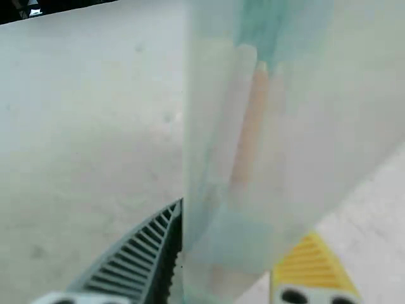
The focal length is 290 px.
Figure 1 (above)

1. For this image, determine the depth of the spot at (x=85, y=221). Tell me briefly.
Maybe 211 mm.
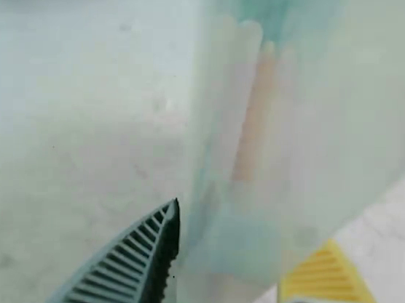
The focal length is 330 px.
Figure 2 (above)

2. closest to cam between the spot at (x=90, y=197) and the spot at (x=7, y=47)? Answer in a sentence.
That would be the spot at (x=90, y=197).
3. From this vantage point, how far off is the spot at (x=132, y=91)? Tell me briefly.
276 mm.
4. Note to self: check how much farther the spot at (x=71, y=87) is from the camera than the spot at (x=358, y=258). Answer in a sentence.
The spot at (x=71, y=87) sits 79 mm further back.
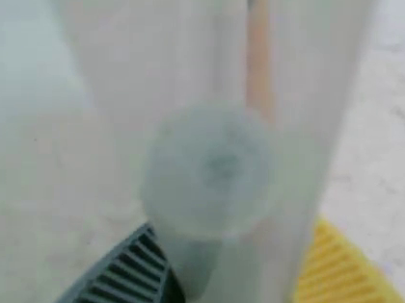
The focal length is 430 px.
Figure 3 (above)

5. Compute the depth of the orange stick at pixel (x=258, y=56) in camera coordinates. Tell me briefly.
About 190 mm.
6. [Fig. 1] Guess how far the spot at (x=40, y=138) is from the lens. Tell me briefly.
Looks like 255 mm.
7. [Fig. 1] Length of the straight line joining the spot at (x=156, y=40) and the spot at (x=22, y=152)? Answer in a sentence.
I'd say 187 mm.
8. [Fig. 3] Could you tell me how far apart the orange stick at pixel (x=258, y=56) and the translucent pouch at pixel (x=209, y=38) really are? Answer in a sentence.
I get 27 mm.
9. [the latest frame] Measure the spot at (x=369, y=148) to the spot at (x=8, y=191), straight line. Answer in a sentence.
I get 190 mm.
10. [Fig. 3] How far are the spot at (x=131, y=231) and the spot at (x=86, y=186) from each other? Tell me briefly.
Roughly 37 mm.
